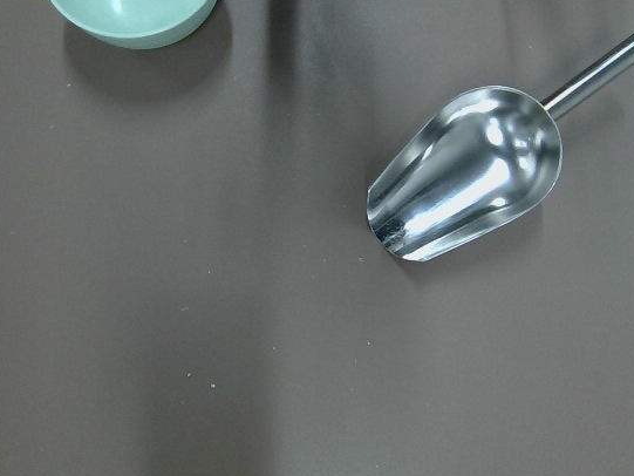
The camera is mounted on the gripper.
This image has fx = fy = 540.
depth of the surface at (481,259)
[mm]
412 millimeters
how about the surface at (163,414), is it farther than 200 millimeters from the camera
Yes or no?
yes
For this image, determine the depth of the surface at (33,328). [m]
0.405 meters
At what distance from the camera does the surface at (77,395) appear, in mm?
397 millimeters
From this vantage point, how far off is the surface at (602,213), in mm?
417 millimeters
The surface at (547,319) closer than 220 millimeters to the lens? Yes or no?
no
